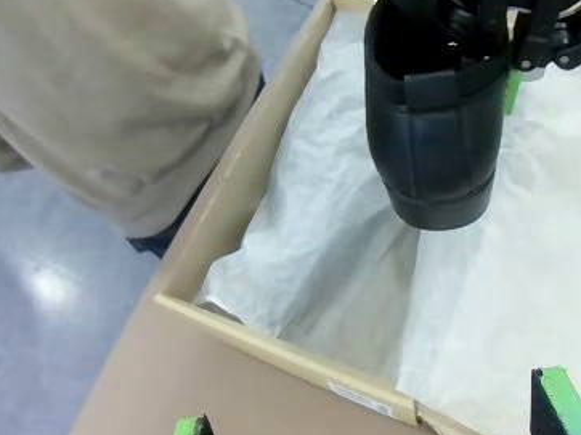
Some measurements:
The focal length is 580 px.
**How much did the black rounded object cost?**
The photo doesn't show what the black rounded object cost, so I can't tell.

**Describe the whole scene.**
A shallow tan box or tray is lined with white sheeting, and a black rounded object is at the top of the view. Someone in a beige top stands on the left above a shiny grey-blue floor. Green tips, probably the gripper's, show at the bottom edge.

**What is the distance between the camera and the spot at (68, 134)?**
24.2 inches

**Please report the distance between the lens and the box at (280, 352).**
15.3 inches

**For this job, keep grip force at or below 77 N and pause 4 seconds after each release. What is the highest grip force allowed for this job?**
77 N

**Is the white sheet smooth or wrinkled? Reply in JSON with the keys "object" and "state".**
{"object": "white sheet", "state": "wrinkled"}

